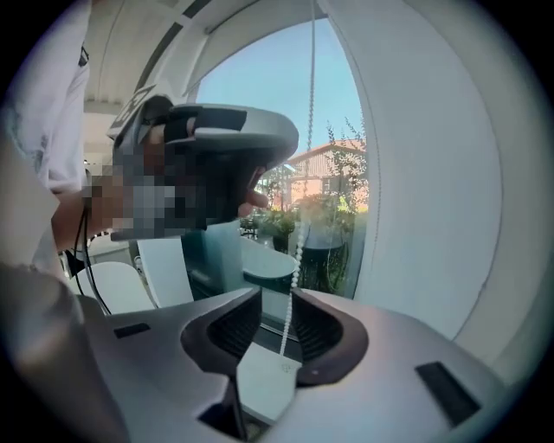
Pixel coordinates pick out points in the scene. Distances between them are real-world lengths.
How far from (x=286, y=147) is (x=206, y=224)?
4.72 inches

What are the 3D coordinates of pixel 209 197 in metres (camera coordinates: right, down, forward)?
(-0.076, -0.028, 0.134)

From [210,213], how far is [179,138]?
0.084 metres

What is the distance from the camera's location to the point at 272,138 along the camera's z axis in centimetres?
10.3

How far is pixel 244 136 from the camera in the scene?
94 millimetres

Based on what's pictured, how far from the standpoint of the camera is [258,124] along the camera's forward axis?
3.84 inches

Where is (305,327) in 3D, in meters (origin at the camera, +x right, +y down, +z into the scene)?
(0.015, 0.059, 0.061)

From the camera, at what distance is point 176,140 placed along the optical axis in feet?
0.299

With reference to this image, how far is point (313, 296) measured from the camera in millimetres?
66

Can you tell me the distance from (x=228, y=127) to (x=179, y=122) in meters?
0.056

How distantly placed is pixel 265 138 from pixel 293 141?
2.7 centimetres

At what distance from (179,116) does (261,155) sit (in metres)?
0.091

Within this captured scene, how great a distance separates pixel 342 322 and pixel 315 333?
0.080ft

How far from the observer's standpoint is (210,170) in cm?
12.4

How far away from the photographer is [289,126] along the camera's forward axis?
10.5 cm

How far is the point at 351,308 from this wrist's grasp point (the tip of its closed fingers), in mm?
72

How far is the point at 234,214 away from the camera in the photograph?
0.144m

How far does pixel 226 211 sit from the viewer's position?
0.144 metres

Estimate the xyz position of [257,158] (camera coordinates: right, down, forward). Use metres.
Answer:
(-0.021, -0.062, 0.118)
